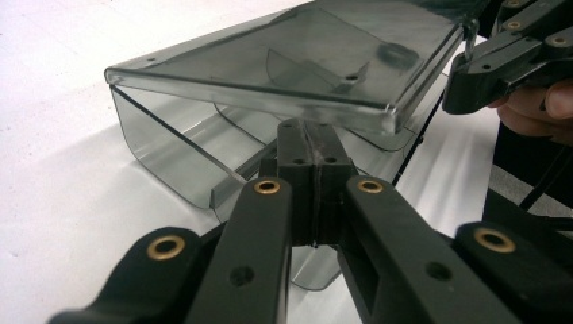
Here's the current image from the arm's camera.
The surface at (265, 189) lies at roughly 0.079 m from the camera.
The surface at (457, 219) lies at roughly 0.188 m from the camera.
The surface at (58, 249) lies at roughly 0.120 m from the camera.
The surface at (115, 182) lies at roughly 0.146 m from the camera.
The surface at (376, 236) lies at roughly 0.060 m from the camera.
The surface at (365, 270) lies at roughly 0.073 m from the camera.
